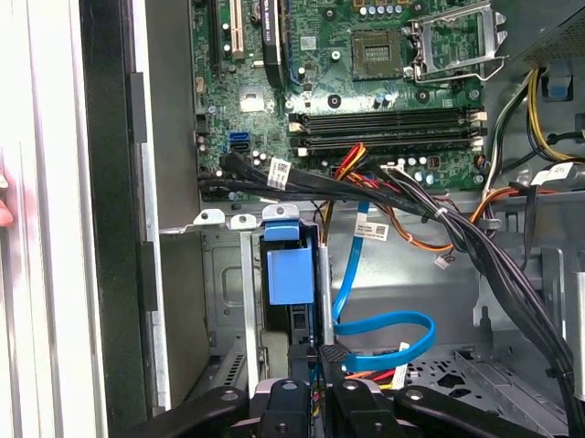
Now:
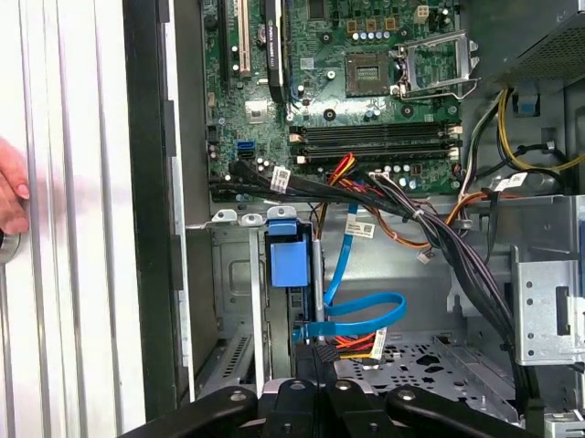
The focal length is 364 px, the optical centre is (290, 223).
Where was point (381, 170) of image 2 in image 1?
[394, 163]
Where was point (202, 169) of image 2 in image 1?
[190, 164]
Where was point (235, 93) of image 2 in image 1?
[227, 78]
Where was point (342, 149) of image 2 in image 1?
[349, 139]
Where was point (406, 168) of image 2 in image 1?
[422, 160]
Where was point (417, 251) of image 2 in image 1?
[434, 255]
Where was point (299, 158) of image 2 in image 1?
[300, 150]
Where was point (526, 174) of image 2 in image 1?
[571, 164]
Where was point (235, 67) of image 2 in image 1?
[226, 47]
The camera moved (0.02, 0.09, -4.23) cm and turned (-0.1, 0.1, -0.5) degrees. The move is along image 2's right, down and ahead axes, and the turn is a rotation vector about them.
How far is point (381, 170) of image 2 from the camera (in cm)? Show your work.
In image 1: (394, 163)
Lens distortion: small
With the camera's turn undone = (394, 163) rotated by (0.1, -0.1, 0.5) degrees = (394, 163)
Disparity in x = 394 - 381 = 13 px
Pixels from centre = 394 - 290 = 104 px
Depth = (focal length * move right - pixels from centre * move ahead) / disparity = (364 * 0.02 - 104 * (-4.23)) / 13 = (7.28 - (-439.92)) / 13 = 447.2 / 13 = 34.4 cm
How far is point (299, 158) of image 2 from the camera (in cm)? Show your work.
In image 1: (300, 150)
Lens distortion: small
With the camera's turn undone = (300, 150) rotated by (0.1, -0.1, 0.5) degrees = (300, 149)
Disparity in y = 149 - 158 = -9 px, too small to triangulate
Estimated depth ~ 33.1 cm
